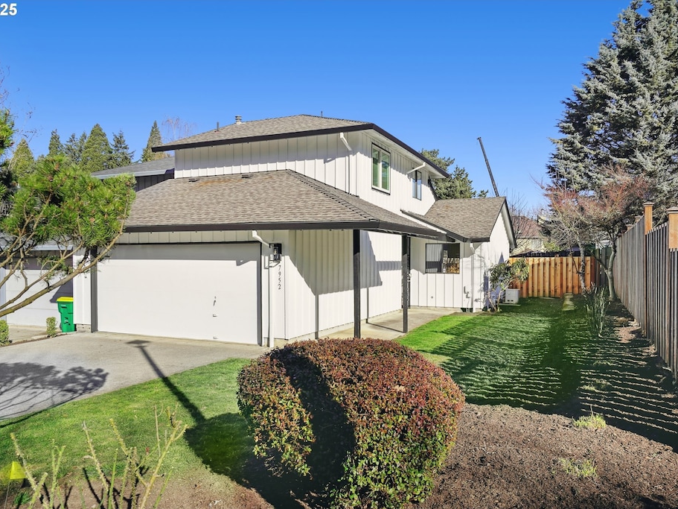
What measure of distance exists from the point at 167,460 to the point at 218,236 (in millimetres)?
7045

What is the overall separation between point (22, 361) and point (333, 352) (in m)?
8.17

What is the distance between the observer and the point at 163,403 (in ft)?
21.0

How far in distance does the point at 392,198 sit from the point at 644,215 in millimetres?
7746

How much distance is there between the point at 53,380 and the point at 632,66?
27741 millimetres

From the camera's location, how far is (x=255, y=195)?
11.9 meters

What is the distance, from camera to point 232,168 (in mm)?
14305

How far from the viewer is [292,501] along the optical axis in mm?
3752

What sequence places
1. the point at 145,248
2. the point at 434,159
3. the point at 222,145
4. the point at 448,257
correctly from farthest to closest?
the point at 434,159
the point at 448,257
the point at 222,145
the point at 145,248

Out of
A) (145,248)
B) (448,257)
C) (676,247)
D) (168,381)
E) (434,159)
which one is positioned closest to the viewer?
(676,247)

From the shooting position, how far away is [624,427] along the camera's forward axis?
15.7 feet

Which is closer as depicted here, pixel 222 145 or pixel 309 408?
pixel 309 408

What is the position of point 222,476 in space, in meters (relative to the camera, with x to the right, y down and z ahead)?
(-1.02, 1.94, 4.24)

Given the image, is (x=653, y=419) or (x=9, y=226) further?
(x=653, y=419)

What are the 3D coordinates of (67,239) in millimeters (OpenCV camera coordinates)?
(-2369, -130, 4239)

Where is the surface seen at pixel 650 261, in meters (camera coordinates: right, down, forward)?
(5.33, 0.13, 8.24)

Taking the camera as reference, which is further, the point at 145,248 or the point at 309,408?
the point at 145,248

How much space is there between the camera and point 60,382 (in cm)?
770

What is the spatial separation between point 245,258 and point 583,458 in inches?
318

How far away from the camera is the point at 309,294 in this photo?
11.3 meters

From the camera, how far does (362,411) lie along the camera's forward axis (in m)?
3.27

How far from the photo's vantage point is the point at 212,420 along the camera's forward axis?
5.70 m

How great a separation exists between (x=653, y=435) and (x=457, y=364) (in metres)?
3.97
